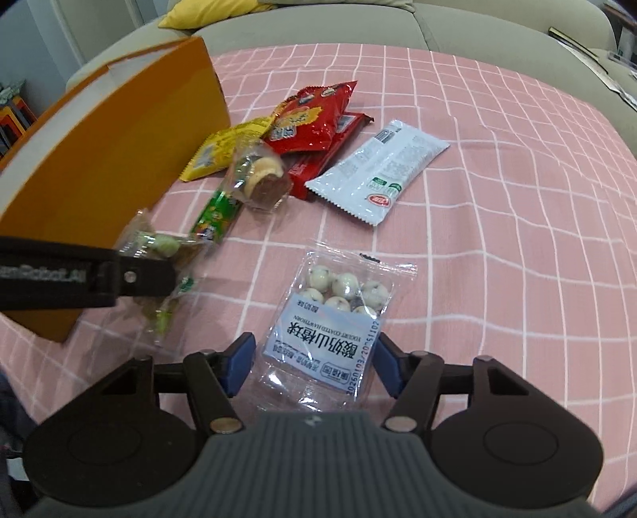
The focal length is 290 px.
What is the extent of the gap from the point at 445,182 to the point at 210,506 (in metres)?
0.253

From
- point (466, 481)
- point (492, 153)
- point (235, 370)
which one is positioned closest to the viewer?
point (466, 481)

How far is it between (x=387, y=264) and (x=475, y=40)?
605 mm

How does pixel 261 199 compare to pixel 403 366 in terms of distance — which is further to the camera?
pixel 261 199

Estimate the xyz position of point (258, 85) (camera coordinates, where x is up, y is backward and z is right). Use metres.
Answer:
(0.254, -0.352, -0.075)

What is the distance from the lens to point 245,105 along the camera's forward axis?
0.326 metres

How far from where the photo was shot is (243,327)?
0.616 feet

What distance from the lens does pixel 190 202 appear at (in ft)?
0.818

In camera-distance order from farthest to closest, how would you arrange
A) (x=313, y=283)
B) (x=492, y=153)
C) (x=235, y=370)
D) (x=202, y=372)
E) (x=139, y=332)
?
1. (x=492, y=153)
2. (x=139, y=332)
3. (x=313, y=283)
4. (x=235, y=370)
5. (x=202, y=372)

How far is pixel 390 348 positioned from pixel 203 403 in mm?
79

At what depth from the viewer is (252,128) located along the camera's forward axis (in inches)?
9.77

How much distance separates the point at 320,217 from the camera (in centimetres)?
22.3

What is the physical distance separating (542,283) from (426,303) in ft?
0.324

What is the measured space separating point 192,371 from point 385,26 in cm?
70.2

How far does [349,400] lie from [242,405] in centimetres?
5.8

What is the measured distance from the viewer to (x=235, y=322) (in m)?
0.190

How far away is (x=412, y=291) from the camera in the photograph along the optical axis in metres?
0.181

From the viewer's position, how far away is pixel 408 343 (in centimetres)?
16.4

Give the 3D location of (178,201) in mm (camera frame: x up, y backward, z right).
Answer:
(63, -252, -125)

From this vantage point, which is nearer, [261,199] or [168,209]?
[261,199]

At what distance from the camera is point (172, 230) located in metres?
0.236

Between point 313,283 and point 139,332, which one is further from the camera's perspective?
point 139,332

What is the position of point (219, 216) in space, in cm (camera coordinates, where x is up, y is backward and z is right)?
(4.0, -21.8, -7.1)
